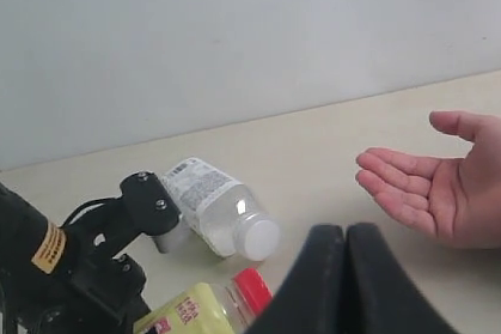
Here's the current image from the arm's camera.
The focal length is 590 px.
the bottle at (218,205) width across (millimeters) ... 60
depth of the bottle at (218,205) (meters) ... 0.56
